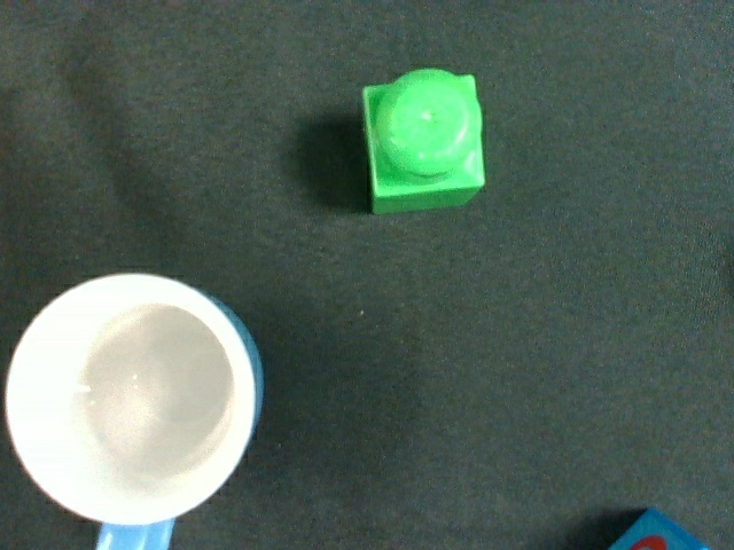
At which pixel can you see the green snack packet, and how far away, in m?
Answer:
Not in frame
How far away does the point at 369,355 sit from the point where this was shot? No need to be exact.
Answer:
0.23m
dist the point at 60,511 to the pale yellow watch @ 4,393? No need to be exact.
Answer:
Not visible
what depth is the white-and-blue mug @ 130,395 at
No need to be exact.
Answer:
0.21m
